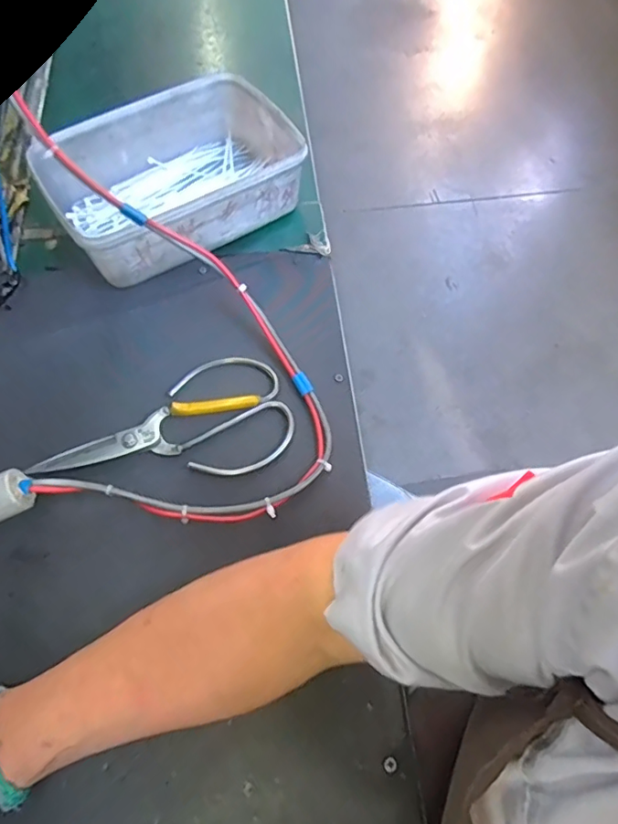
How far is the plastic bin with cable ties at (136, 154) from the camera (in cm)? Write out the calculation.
Edges: (61, 226), (293, 124)
True size ≈ 24.3 cm
Apparent size = √((293 - 61)² + (226 - 124)²) = 253 px
Focal length ≈ 530 px
Distance = focal length · true size / apparent size = 530 · 24.3 / 253 = 50.9 cm
